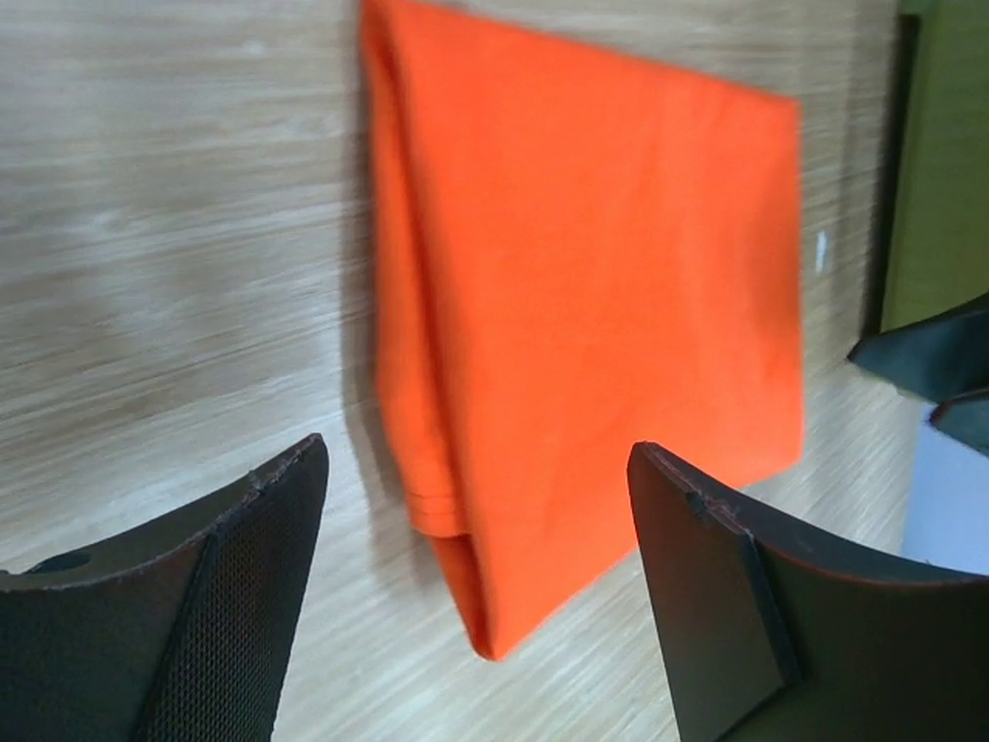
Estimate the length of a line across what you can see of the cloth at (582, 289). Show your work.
Actual size: about 19.6 cm
Opposite edges: (579, 44), (586, 585)
Size in pixels = sqrt((586 - 579)^2 + (585 - 44)^2) = 541 px
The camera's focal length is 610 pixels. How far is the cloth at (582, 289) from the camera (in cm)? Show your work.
Distance = focal length * actual size / size in pixels = 610 * 19.6 / 541 = 22.1 cm
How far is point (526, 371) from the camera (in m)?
0.198
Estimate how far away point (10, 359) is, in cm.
13.5
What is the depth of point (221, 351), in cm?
16.5
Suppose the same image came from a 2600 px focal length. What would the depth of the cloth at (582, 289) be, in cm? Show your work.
Distance = focal length * actual size / size in pixels = 2600 * 19.6 / 541 = 94.2 cm
